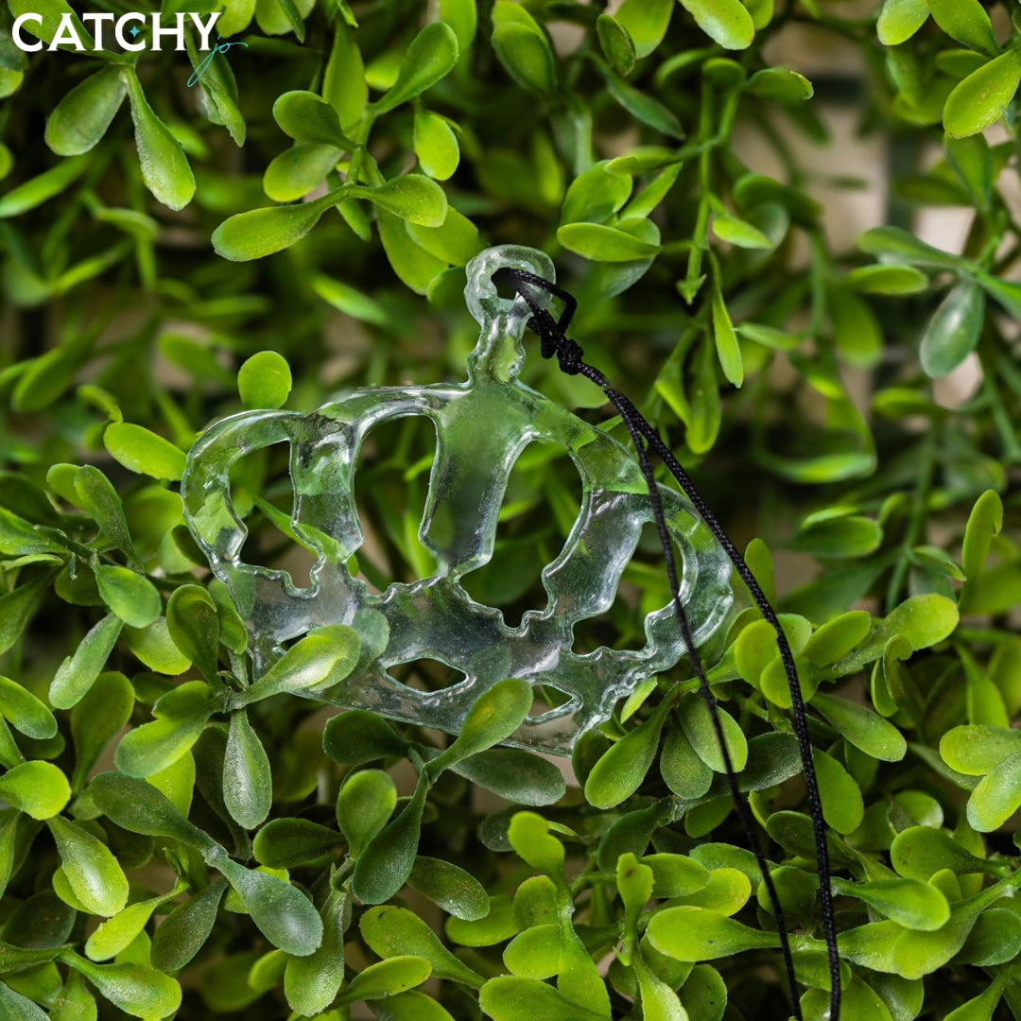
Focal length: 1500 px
Depth reading at the fused glass pendant?
(A) 19 centimetres
(B) 53 centimetres
(C) 32 centimetres
-> A
Point [938, 866] vs point [925, 104]: is the first one nearer the camera?
(A) No
(B) Yes
-> B
How far from the camera would you say the green leaf located at [158, 150] is?
(A) 19 centimetres
(B) 47 centimetres
(C) 30 centimetres
(D) 12 centimetres
-> A
Work out how far point [861, 534] is from the camera's viewpoint.
(A) 41 centimetres
(B) 78 centimetres
(C) 11 centimetres
(D) 22 centimetres
-> D
Depth of point [703, 790] from the viewer?
(A) 9 centimetres
(B) 80 centimetres
(C) 19 centimetres
(D) 39 centimetres
-> C
